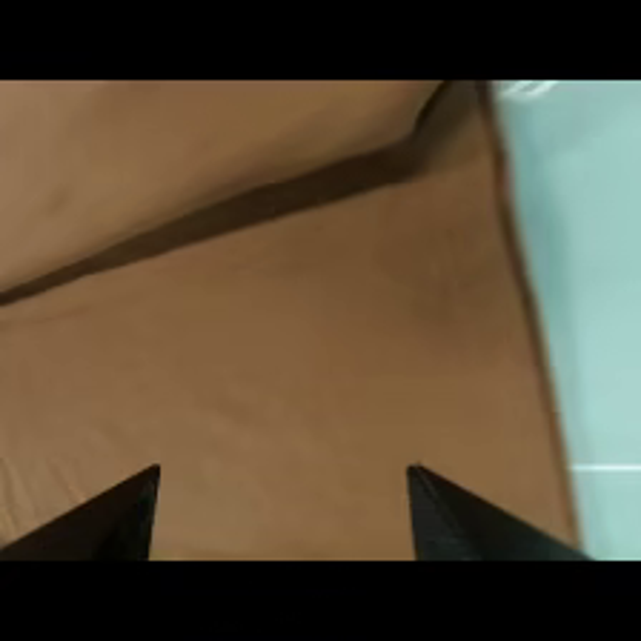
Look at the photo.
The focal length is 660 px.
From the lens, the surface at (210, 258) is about 10.9 in away.
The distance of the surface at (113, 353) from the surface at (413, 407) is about 6.3 in.
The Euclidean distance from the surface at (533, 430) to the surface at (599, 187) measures 3.1 in.
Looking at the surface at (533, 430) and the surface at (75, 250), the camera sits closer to the surface at (533, 430).
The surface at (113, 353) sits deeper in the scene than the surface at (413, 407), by 3.5 in.
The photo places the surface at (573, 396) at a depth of 8.1 in.
